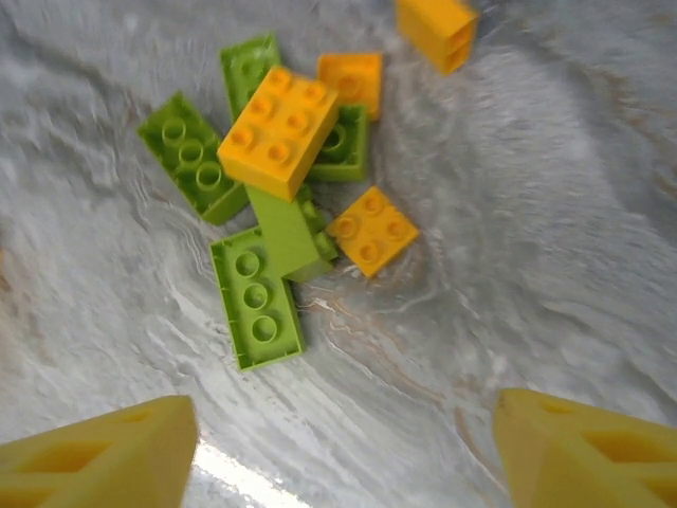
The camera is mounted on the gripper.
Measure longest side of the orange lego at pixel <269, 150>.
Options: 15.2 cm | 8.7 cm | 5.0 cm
5.0 cm
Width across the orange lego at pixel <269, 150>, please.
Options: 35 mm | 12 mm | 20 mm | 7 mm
35 mm
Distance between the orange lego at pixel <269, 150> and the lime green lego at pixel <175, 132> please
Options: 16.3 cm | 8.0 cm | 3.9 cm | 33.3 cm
8.0 cm
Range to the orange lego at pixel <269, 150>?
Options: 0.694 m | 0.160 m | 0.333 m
0.160 m
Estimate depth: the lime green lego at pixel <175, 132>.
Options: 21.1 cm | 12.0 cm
21.1 cm
